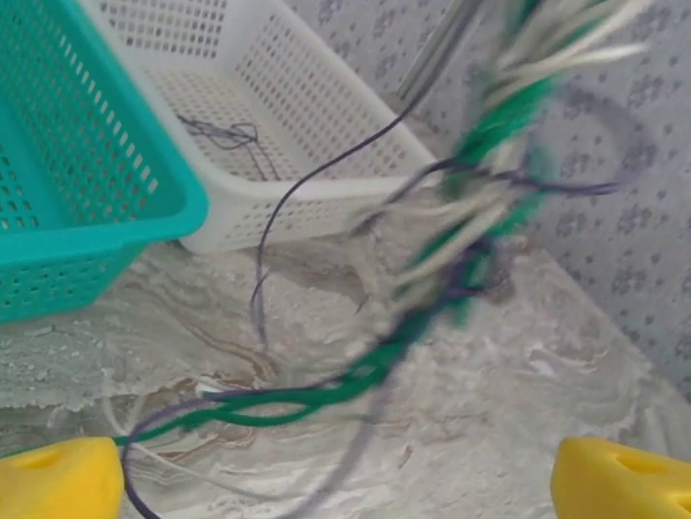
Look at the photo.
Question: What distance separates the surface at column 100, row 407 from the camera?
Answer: Roughly 288 mm

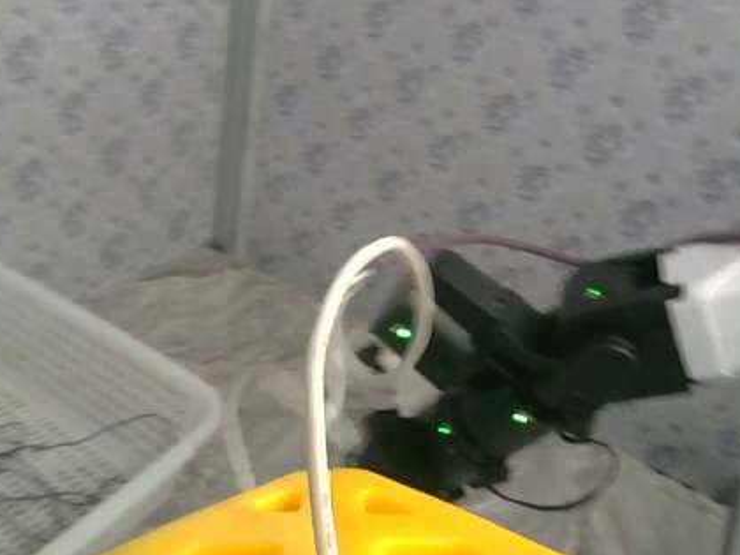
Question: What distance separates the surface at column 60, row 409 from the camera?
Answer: Roughly 640 mm

